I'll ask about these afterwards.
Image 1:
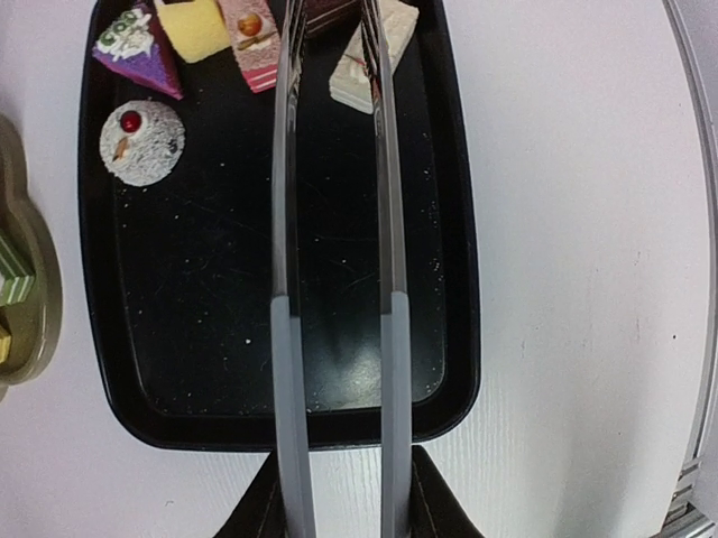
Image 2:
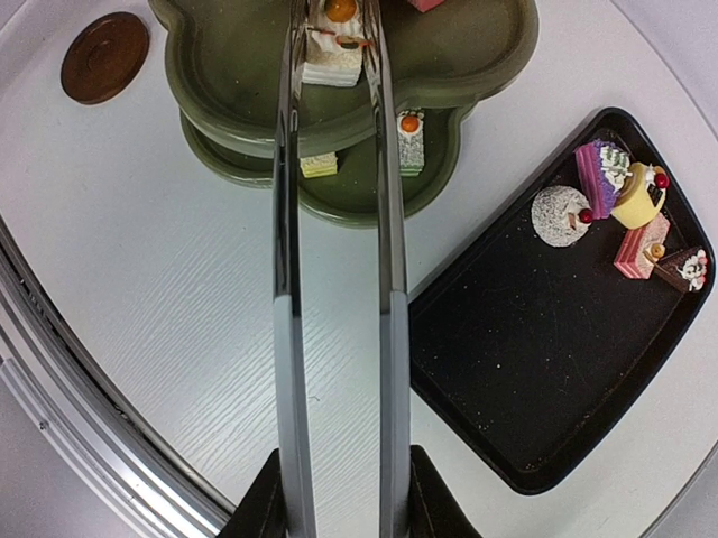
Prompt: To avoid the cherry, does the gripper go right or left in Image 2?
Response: Left.

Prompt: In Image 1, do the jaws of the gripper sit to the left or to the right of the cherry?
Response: Right.

